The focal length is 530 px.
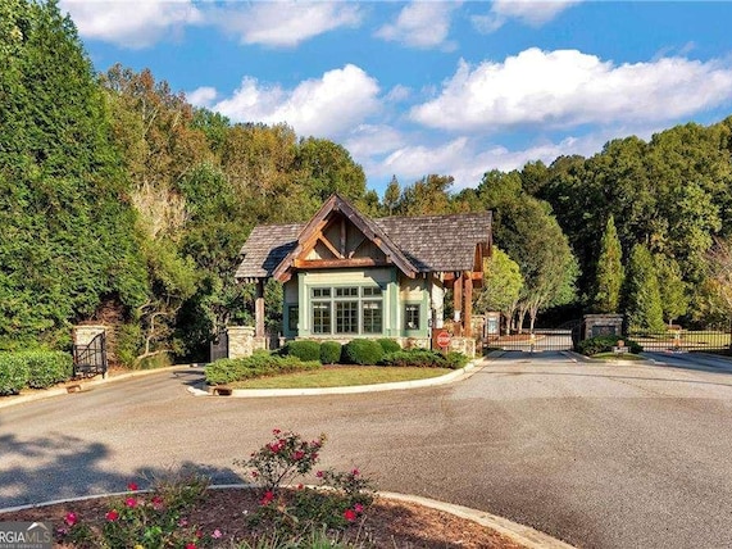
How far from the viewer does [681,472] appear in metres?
6.55

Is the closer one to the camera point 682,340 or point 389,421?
point 389,421

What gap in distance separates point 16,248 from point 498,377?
15.6 m

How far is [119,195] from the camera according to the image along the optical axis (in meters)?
22.4

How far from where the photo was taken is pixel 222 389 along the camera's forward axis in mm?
14110

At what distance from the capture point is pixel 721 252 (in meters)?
39.7

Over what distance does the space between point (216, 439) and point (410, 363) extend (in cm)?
954

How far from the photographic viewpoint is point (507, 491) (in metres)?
6.04

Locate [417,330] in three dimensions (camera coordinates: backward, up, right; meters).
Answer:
(-20.73, -2.17, 2.00)

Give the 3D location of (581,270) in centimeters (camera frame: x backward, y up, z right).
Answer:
(-5768, 49, 2352)

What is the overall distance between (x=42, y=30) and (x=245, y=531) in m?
21.5

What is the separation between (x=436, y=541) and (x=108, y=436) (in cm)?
724

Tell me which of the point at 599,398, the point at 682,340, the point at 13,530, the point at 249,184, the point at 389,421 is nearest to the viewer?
the point at 13,530

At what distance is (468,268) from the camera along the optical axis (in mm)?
20212

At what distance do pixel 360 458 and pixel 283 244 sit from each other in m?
16.8

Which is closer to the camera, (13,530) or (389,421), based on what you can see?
(13,530)

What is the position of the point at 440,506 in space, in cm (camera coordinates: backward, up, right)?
(-542, -236, 76)

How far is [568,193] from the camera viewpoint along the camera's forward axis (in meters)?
59.6

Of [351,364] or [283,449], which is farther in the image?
[351,364]

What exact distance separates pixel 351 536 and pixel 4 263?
17.1m

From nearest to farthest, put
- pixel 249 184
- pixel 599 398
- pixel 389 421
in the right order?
pixel 389 421
pixel 599 398
pixel 249 184

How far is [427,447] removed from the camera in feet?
26.5

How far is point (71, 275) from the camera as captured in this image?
63.8ft
